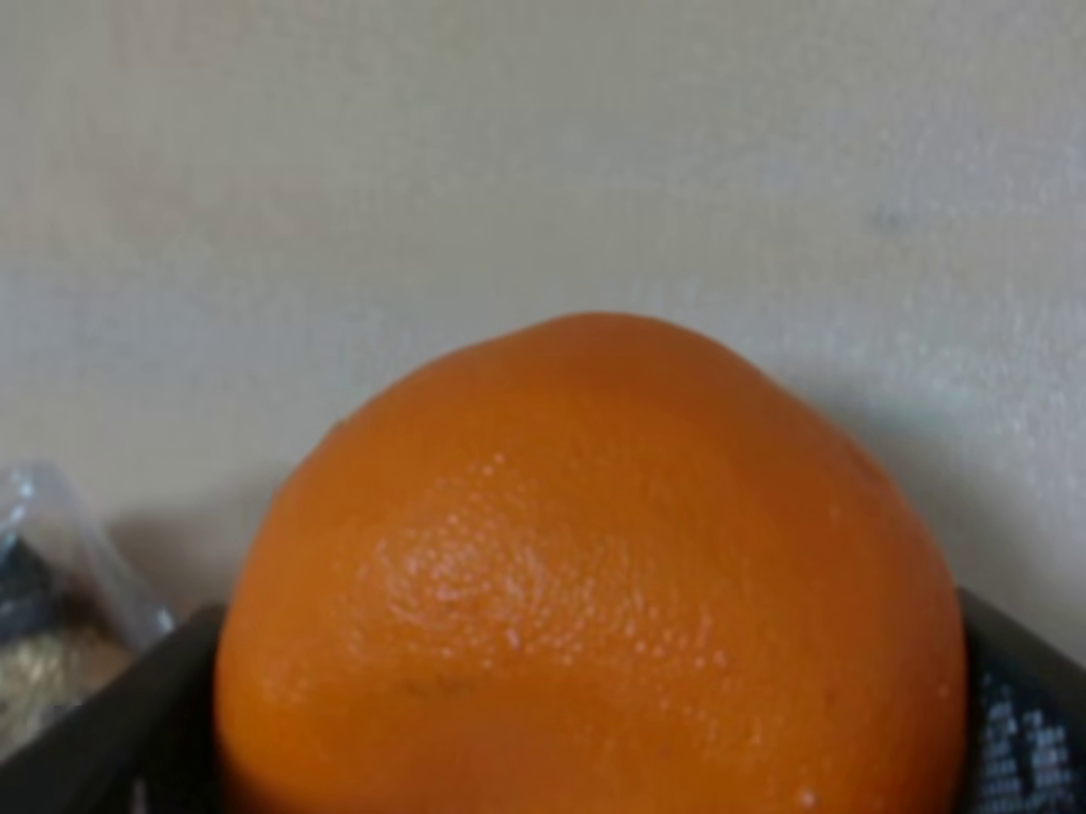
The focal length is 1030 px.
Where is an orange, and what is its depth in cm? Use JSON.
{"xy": [584, 577], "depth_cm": 8.0}
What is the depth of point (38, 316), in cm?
16.5
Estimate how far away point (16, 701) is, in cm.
13.0
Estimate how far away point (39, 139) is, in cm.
16.7
